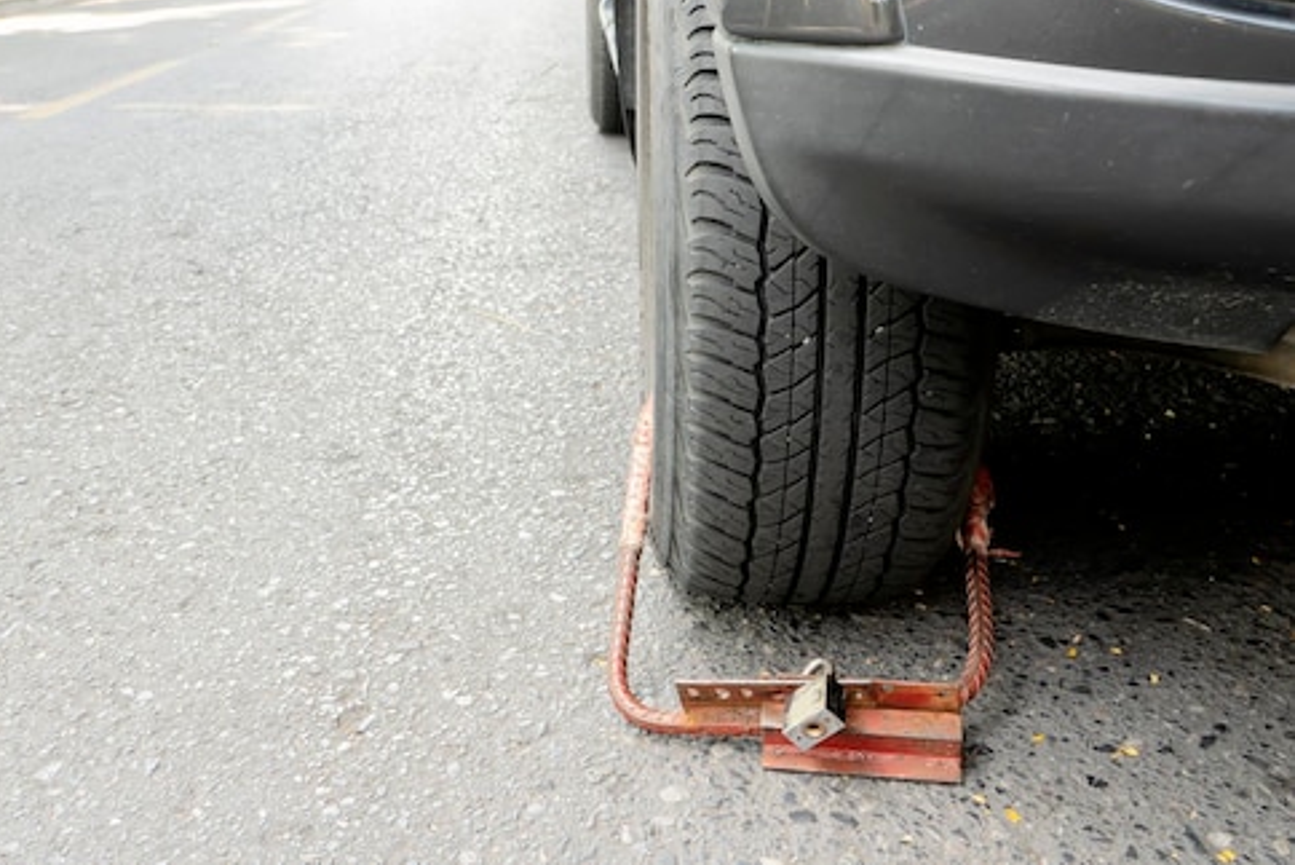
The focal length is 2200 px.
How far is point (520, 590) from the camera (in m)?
2.11
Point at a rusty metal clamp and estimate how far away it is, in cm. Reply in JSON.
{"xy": [817, 694], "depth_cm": 189.1}
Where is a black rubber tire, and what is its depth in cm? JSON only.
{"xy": [779, 341], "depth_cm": 190.5}
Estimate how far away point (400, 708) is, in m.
1.98
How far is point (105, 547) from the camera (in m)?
2.21
